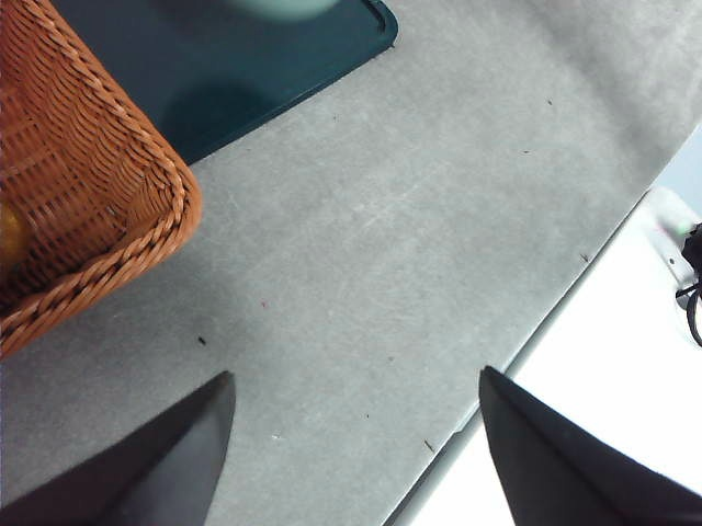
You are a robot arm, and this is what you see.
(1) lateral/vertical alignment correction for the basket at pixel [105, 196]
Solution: Left by 15.0 centimetres / up by 0.5 centimetres.
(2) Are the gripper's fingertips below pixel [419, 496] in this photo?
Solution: No.
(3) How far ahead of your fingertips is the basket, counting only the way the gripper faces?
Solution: Around 18.4 centimetres.
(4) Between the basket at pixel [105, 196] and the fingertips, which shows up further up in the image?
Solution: The basket at pixel [105, 196].
